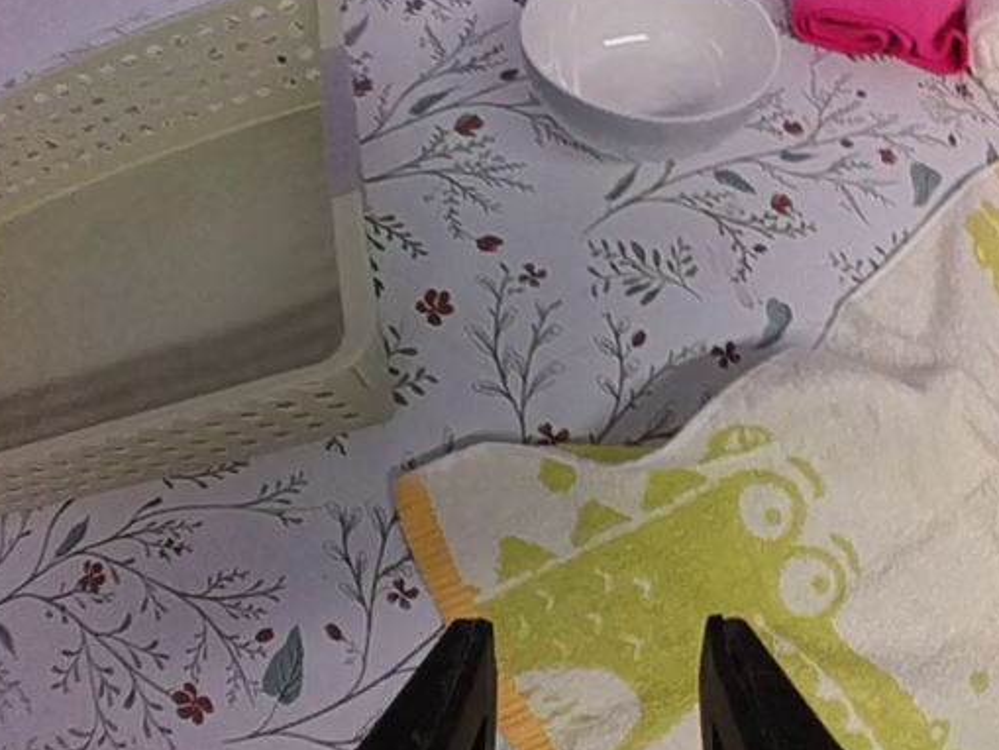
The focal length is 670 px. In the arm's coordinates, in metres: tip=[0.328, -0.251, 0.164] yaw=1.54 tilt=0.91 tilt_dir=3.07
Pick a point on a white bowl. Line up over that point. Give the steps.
White bowl: at (652, 53)
Where the gripper would land: (578, 630)
Offset right in the picture ≈ 0.035 m
Offset up in the picture ≈ 0.269 m
Picture right, in the arm's axes = (cos(yaw), sin(yaw)) = (cos(1.54), sin(1.54)) = (0.031, 1.000)
Picture up, in the arm's axes = (-sin(yaw), cos(yaw)) = (-1.000, 0.031)
Move = offset right · picture right + offset up · picture up = 0.035 · (0.031, 1.000) + 0.269 · (-1.000, 0.031) = (-0.268, 0.043) m
Target = tip + move = (0.328, -0.251) + (-0.268, 0.043) = (0.060, -0.208) m
Length of the move = √((-0.268)² + 0.043²) = 0.271 m
Lined up before the move (within 0.02 m)? 0.271 ≥ 0.02, so no
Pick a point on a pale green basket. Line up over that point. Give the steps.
Pale green basket: at (177, 297)
Where the gripper would land: (578, 630)
Offset right in the picture ≈ -0.198 m
Offset up in the picture ≈ 0.137 m
Picture right, in the arm's axes = (cos(yaw), sin(yaw)) = (cos(1.54), sin(1.54)) = (0.031, 1.000)
Picture up, in the arm's axes = (-sin(yaw), cos(yaw)) = (-1.000, 0.031)
Move = offset right · picture right + offset up · picture up = -0.198 · (0.031, 1.000) + 0.137 · (-1.000, 0.031) = (-0.143, -0.194) m
Target = tip + move = (0.328, -0.251) + (-0.143, -0.194) = (0.185, -0.445) m
Length of the move = √((-0.143)² + (-0.194)²) = 0.241 m
Lined up before the move (within 0.02 m)? 0.241 ≥ 0.02, so no
